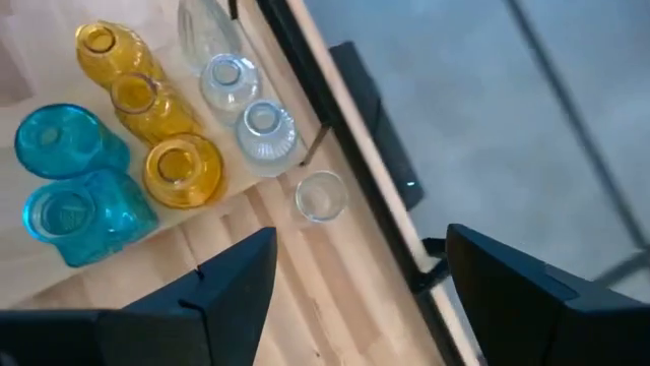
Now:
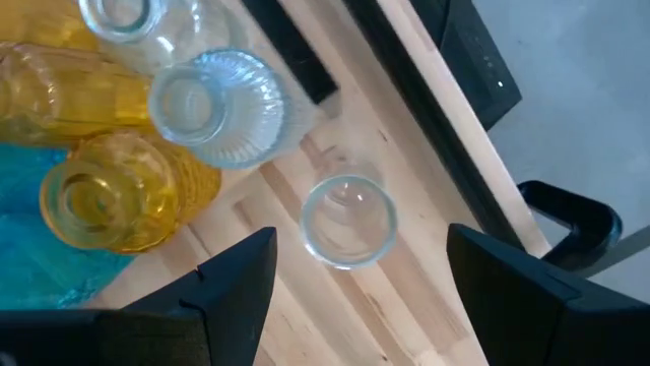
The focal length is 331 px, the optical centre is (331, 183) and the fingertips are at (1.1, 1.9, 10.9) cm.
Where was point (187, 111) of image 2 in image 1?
[261, 120]
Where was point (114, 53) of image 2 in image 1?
[210, 95]
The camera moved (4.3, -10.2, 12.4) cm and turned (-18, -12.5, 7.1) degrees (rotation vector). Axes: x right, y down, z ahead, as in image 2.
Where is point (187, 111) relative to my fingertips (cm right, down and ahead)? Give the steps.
Match in image 1: (261, 120)
Lens distortion: small
With the camera's turn undone = (261, 120) rotated by (18, 12.5, -7.1) degrees = (316, 10)
Parallax in x = 316 - 187 = 129 px
Pixels from centre = 316 - 331 = -15 px
Depth = (focal length × move right - pixels from centre × move ahead) / parallax = (331 × 4.3 - (-15) × 12.4) / 129 = (1423.3 - (-186)) / 129 = 1609.3 / 129 = 12.5 cm
Right of the camera = (x - centre x) × depth / focal length = (187 - 331) × 12.5 / 331 = -5.4 cm
Down from the camera = (y - centre y) × depth / focal length = (111 - 183) × 12.5 / 331 = -2.7 cm
From the fingertips = (right, down, depth) - fingertips = (-5.4, -2.7, 12.5) - (1.1, 1.9, 10.9) = (-6.5, -4.6, 1.6) cm
Between the fingers? no
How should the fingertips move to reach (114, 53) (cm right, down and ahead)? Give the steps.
Match in image 1: (210, 95)
Lens distortion: small
With the camera's turn undone = (210, 95) rotated by (18, 12.5, -7.1) degrees = (259, -8)
Parallax in x = 259 - 114 = 145 px
Pixels from centre = 259 - 331 = -72 px
Depth = (focal length × move right - pixels from centre × move ahead) / parallax = (331 × 4.3 - (-72) × 12.4) / 145 = (1423.3 - (-892.8)) / 145 = 2316.1 / 145 = 16.0 cm
Right of the camera ≈ -10.7 cm
Down from the camera ≈ -6.3 cm
From the fingertips = (right, down, depth) - fingertips = (-10.7, -6.3, 16.0) - (1.1, 1.9, 10.9) = (-11.8, -8.2, 5.1) cm
Between the fingers? no
